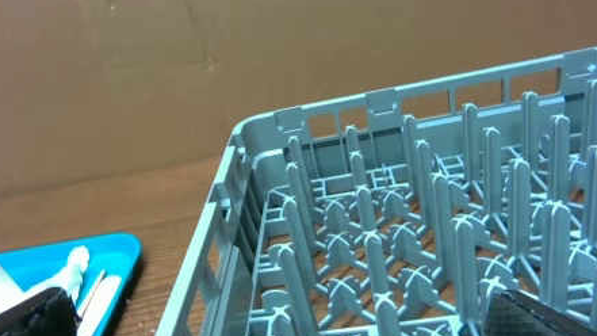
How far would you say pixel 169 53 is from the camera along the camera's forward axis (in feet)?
1.893

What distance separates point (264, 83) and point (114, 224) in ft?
0.870

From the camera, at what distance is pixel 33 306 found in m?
0.080

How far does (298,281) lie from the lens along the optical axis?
275mm

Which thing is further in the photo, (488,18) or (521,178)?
(488,18)

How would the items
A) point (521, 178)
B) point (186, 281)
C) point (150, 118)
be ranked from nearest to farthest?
point (186, 281), point (521, 178), point (150, 118)

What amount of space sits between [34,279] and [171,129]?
265 mm

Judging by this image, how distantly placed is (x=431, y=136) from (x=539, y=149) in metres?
0.098

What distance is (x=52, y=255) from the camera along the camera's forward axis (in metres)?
0.478

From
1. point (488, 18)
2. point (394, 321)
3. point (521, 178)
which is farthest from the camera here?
point (488, 18)

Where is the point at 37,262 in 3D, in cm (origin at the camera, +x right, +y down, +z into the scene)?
(-29.1, 10.5, 47.9)

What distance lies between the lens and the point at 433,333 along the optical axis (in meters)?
0.273

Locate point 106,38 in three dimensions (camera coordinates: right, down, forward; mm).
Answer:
(-257, -173, 569)

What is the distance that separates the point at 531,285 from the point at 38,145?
2.173 ft

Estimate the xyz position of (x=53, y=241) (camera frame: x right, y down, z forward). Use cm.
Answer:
(-30.2, 9.1, 53.1)

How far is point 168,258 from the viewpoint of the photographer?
44.8cm

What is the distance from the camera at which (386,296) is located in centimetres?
22.0

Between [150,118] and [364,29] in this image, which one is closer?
[364,29]

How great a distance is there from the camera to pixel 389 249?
376mm

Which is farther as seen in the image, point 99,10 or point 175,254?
point 99,10

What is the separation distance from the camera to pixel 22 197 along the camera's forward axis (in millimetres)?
678

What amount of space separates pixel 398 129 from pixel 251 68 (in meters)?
0.231

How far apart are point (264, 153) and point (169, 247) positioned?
0.142m
